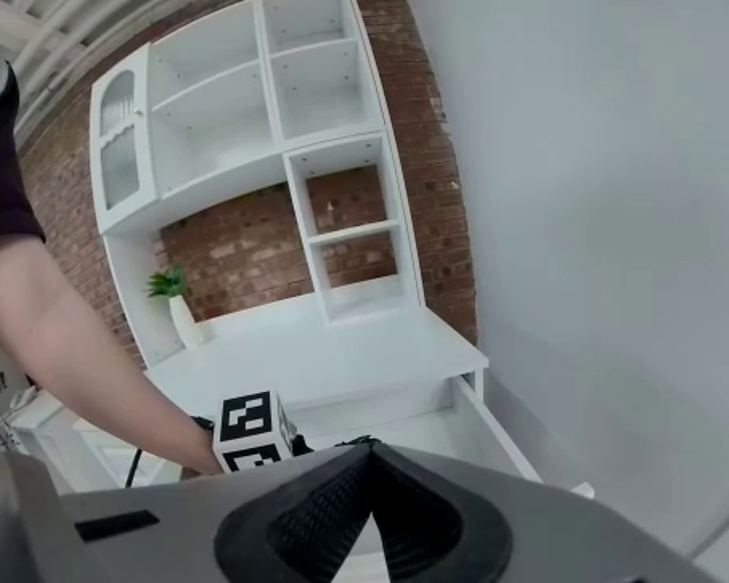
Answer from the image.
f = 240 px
Operator: What's the depth of the point at (x=458, y=365) in this frame?
Robot: 365 mm.
Operator: Report the depth value at the point at (x=545, y=461).
Robot: 621 mm.
Operator: Please determine how far apart the point at (x=458, y=365) and the point at (x=432, y=362) are.
Robot: 47 mm.
Operator: Camera-wise, the point at (x=328, y=214) or the point at (x=432, y=362), which is closer?
Robot: The point at (x=432, y=362).
Operator: Give me the depth of the point at (x=368, y=235).
Robot: 981 mm.
Operator: Which object has the greater depth, the point at (x=538, y=384) or the point at (x=445, y=269)?
Robot: The point at (x=445, y=269).
